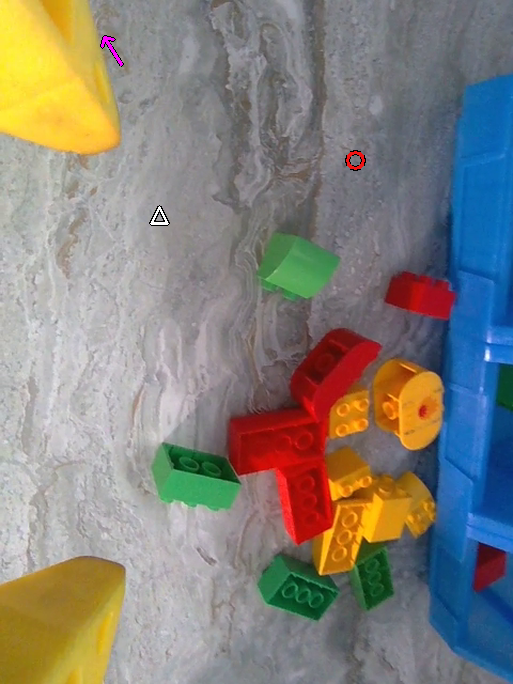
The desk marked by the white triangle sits 0.22 m from the camera.
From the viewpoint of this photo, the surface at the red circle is 0.26 m away.
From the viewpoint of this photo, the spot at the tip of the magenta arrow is 0.19 m away.
